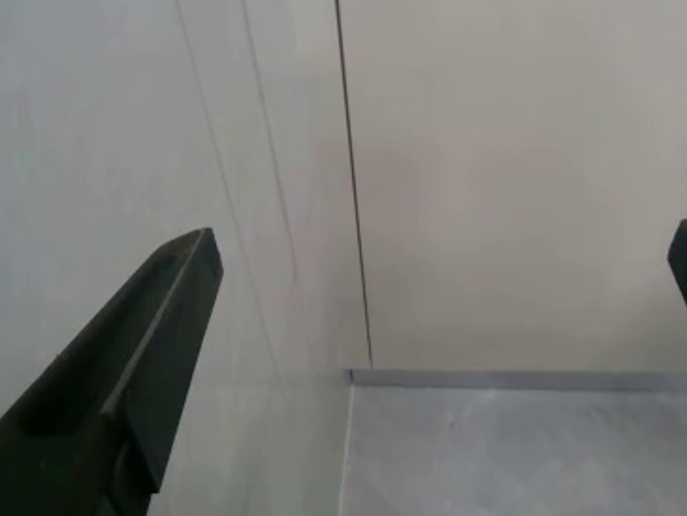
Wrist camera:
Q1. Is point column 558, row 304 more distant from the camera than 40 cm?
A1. yes

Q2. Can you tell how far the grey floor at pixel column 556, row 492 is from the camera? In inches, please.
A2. 30.6 in

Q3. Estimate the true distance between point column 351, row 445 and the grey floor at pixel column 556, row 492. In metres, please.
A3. 0.281 m

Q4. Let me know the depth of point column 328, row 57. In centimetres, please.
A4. 53.1 cm

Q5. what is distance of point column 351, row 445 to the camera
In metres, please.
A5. 0.843 m

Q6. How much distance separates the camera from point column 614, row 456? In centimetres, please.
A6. 80.1 cm

